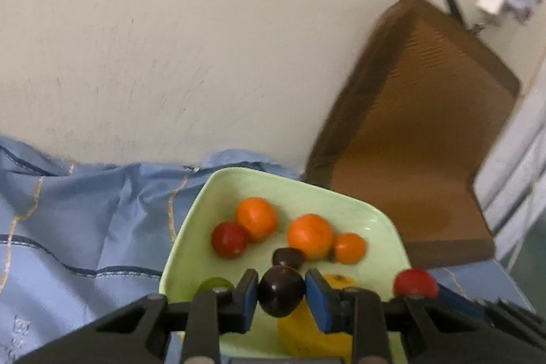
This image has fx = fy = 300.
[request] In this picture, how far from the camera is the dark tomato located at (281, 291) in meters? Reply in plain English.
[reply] The dark tomato located at (281, 291) lies at roughly 0.143 m from the camera.
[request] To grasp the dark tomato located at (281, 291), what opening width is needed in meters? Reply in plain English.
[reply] The dark tomato located at (281, 291) is roughly 0.023 m across.
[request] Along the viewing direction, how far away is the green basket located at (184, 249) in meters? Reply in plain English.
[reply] The green basket located at (184, 249) has a depth from the camera of 0.179 m.
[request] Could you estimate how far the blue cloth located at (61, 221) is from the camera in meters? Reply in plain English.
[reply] The blue cloth located at (61, 221) lies at roughly 0.201 m from the camera.
